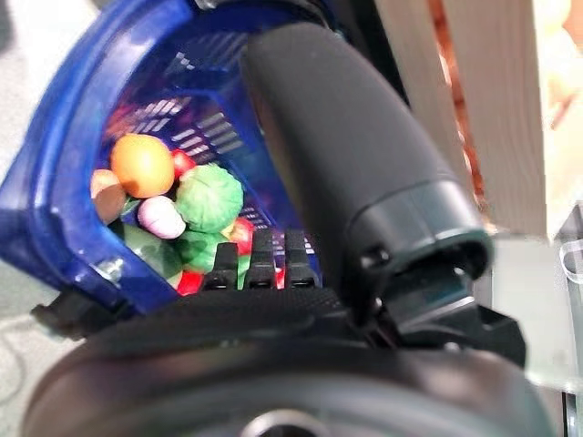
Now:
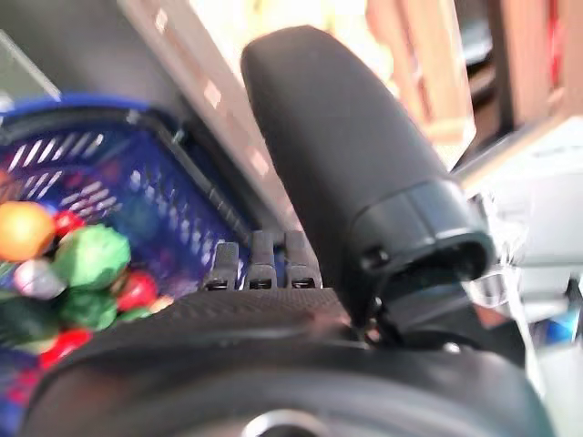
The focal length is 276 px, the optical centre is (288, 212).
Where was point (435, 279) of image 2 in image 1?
on the gripper
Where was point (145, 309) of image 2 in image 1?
hidden
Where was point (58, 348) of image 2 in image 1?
[182, 287]
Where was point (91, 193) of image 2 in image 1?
[209, 127]
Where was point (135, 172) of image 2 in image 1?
hidden
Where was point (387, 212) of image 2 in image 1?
on the gripper
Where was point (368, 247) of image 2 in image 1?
on the gripper
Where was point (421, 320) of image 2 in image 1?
on the gripper
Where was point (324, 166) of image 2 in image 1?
on the gripper
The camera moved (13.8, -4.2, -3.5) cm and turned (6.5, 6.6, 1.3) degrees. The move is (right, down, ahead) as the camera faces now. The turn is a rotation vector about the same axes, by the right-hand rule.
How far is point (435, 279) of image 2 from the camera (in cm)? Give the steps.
Match in image 1: it moves with the camera, so can't triangulate
Depth by eye ≈ 5.5 cm
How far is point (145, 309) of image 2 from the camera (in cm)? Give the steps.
Match in image 1: hidden, so can't triangulate
Depth by eye ≈ 48.1 cm
